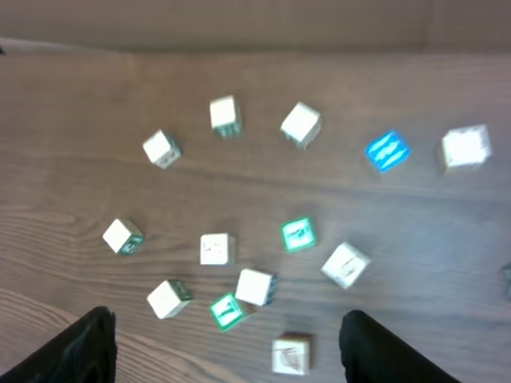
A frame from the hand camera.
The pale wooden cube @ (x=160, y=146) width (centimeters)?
3.7 cm
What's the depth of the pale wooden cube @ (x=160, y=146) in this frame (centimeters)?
43.0 cm
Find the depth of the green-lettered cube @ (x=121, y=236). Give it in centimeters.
42.4 cm
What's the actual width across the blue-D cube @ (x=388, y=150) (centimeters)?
3.5 cm
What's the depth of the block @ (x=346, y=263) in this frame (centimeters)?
33.0 cm
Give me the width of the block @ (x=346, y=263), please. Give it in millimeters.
30 mm
